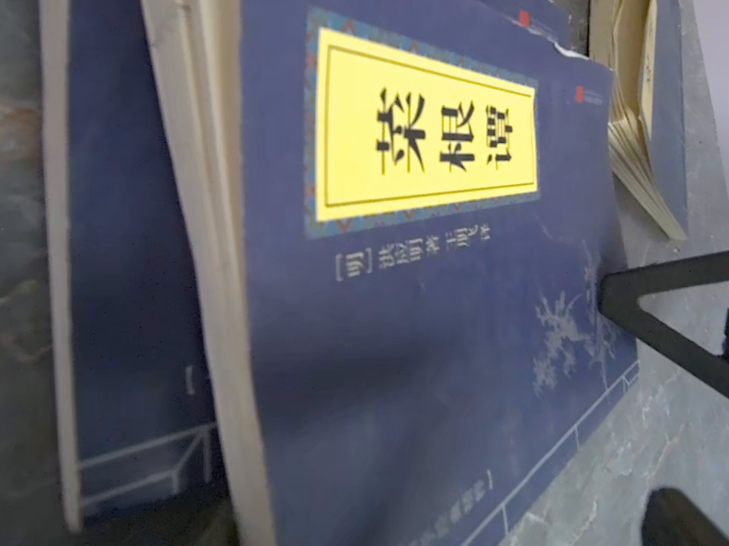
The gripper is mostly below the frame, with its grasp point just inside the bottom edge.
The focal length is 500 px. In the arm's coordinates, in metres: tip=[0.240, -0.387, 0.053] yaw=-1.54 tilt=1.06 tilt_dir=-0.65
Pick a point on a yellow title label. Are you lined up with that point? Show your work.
Yellow title label: pixel (425, 129)
Where the gripper would land if lowered straight down: (382, 514)
Error right in the picture ≈ 0.003 m
Error up in the picture ≈ 0.080 m
Picture right, in the arm's axes = (cos(yaw), sin(yaw)) = (cos(-1.54), sin(-1.54)) = (0.031, -1.000)
Picture up, in the arm's axes = (-sin(yaw), cos(yaw)) = (1.000, 0.031)
Move = error right · picture right + error up · picture up = 0.003 · (0.031, -1.000) + 0.080 · (1.000, 0.031) = (0.080, -0.001) m
Target = tip + move = (0.240, -0.387) + (0.080, -0.001) = (0.320, -0.388) m
Length of the move = √(0.080² + (-0.001)²) = 0.080 m
Lined up (within 0.02 m)? 0.080 ≥ 0.02, so no
